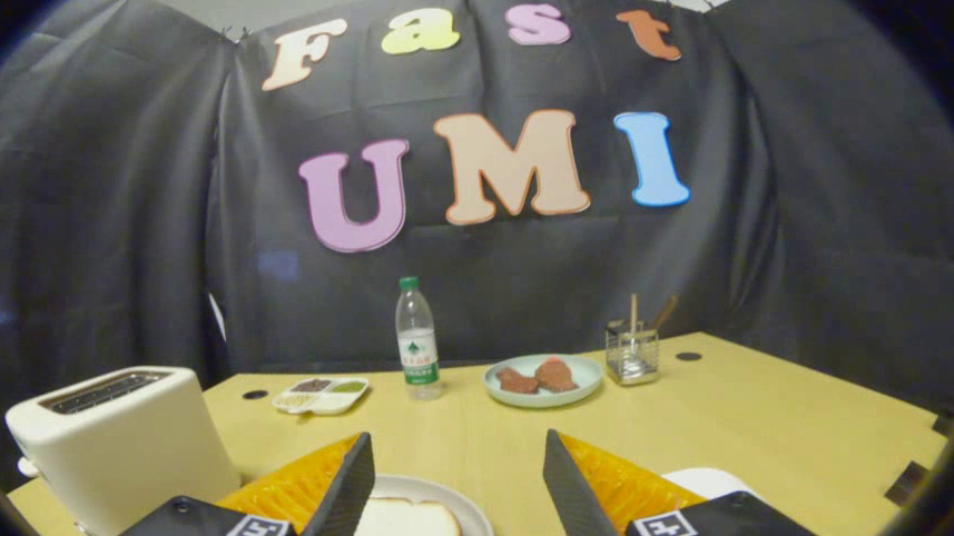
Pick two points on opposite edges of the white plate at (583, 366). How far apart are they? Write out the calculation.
True span ≈ 20.9 cm
Opposite edges: (483, 380), (601, 380)
Apparent span = 601 - 483 = 118 px
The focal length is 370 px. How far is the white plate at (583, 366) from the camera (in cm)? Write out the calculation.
Distance from the camera = focal length * true span / apparent span = 370 * 20.9 / 118 = 65.5 cm
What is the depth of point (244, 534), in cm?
5.8
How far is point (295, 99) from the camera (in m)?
0.858
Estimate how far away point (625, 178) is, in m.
0.841
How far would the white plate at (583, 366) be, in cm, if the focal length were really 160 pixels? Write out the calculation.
Distance from the camera = focal length * true span / apparent span = 160 * 20.9 / 118 = 28.3 cm
